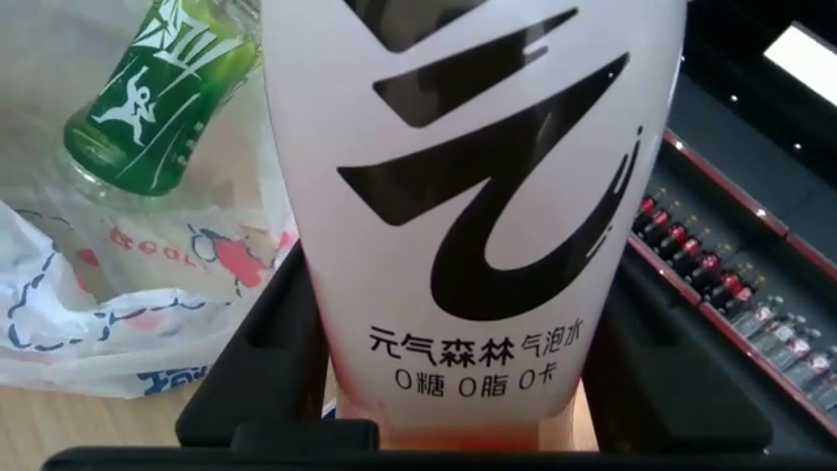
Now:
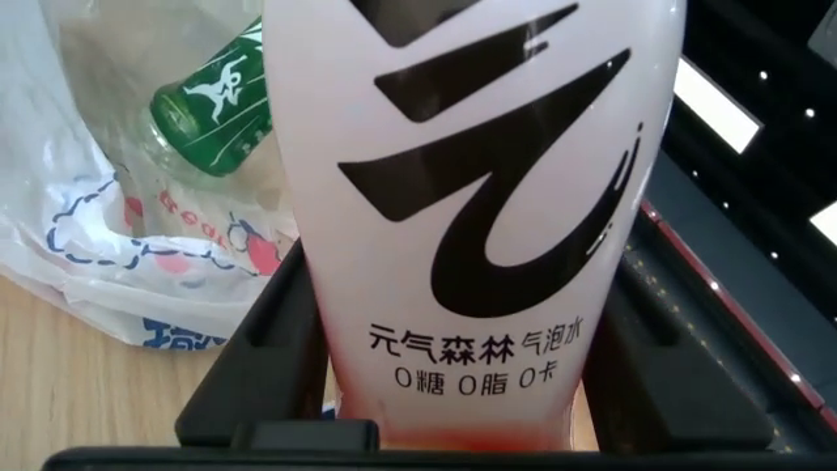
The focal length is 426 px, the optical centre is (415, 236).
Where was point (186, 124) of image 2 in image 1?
[110, 155]
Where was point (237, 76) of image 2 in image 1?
[145, 91]
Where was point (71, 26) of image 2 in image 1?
out of view
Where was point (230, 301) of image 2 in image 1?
[213, 333]
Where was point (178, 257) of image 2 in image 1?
[147, 314]
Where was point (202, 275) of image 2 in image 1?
[176, 322]
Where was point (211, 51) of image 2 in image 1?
[108, 63]
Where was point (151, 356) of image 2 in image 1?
[156, 401]
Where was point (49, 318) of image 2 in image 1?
[44, 403]
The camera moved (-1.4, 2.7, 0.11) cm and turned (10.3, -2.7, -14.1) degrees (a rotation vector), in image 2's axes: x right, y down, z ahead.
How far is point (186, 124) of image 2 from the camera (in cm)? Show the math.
Same point in image 1: (110, 155)
Lens distortion: small
With the camera's turn undone = (110, 155) rotated by (-10.3, 2.7, 14.1) degrees = (166, 168)
Shift in y = 168 - 124 = 44 px
Pixels from centre = 168 - 236 = -68 px
Depth = (focal length * move down - pixels from centre * move ahead) / shift = (426 * 2.7 - (-68) * 0.11) / 44 = (1150.2 - (-7.48)) / 44 = 1157.68 / 44 = 26.3 cm
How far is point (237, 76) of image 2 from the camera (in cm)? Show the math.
Same point in image 1: (145, 91)
Lens distortion: small
With the camera's turn undone = (145, 91) rotated by (-10.3, 2.7, 14.1) degrees = (216, 121)
Shift in y = 121 - 76 = 45 px
Pixels from centre = 121 - 236 = -115 px
Depth = (focal length * move down - pixels from centre * move ahead) / shift = (426 * 2.7 - (-115) * 0.11) / 45 = (1150.2 - (-12.65)) / 45 = 1162.85 / 45 = 25.8 cm
